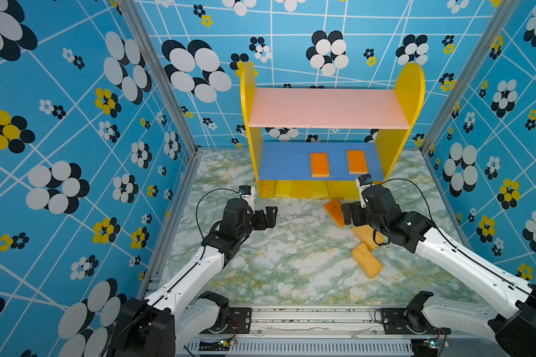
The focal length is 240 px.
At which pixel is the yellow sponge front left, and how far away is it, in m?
(283, 188), 1.054 m
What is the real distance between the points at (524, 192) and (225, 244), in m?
0.885
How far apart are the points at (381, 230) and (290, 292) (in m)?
0.402
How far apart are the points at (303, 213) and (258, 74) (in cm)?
59.7
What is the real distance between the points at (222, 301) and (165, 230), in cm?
49.7
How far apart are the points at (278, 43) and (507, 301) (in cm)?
93.2
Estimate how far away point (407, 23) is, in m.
0.828
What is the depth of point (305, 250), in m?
0.903
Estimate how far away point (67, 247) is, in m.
0.591
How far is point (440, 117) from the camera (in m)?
1.088
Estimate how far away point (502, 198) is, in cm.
81.0
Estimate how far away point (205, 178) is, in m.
1.120
